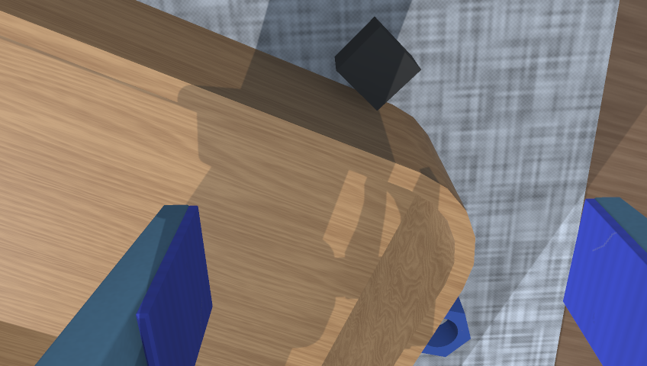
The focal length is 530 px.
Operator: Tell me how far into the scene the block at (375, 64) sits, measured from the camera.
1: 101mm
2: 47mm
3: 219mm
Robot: 3
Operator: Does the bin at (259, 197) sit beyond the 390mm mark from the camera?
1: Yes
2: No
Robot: 2
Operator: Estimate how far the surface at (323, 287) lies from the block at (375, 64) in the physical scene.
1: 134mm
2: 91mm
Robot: 1
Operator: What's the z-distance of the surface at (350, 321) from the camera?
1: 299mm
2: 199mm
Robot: 1
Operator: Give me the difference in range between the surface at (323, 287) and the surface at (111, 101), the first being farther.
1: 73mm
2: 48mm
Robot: 2
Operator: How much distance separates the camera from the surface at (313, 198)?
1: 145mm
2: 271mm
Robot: 2
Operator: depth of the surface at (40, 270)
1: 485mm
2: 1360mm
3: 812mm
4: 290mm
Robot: 4
